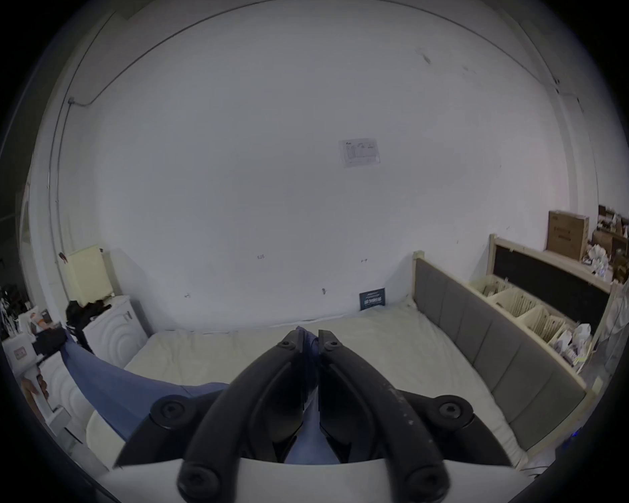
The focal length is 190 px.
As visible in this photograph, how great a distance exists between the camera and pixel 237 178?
3.225 feet

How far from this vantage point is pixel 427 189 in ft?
3.386

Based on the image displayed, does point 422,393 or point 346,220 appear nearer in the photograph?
point 422,393

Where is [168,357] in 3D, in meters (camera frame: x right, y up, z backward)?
(-0.918, -0.666, -0.837)

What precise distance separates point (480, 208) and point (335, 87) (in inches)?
53.00

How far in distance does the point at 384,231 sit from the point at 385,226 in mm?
29

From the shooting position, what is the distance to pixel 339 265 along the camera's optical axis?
3.718 feet

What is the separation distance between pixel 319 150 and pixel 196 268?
1.062 meters

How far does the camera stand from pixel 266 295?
1159 millimetres

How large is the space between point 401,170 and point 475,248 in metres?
0.887

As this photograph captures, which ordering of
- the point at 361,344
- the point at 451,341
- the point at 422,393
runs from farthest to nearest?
the point at 361,344 → the point at 451,341 → the point at 422,393

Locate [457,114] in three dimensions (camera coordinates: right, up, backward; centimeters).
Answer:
(104.3, 100.1, -87.8)

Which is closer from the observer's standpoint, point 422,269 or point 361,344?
point 361,344

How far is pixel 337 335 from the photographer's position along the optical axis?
0.978m

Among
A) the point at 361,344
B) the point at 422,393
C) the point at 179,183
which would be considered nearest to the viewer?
the point at 422,393

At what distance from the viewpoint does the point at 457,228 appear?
1.103 meters

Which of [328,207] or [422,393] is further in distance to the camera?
[328,207]

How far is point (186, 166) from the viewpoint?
939 mm

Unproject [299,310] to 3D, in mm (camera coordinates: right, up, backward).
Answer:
(-98, -379, -1191)

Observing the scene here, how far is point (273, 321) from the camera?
1205mm

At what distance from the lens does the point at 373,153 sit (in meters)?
0.972

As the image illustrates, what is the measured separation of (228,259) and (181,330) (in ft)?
2.375

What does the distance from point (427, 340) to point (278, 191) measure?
1106mm
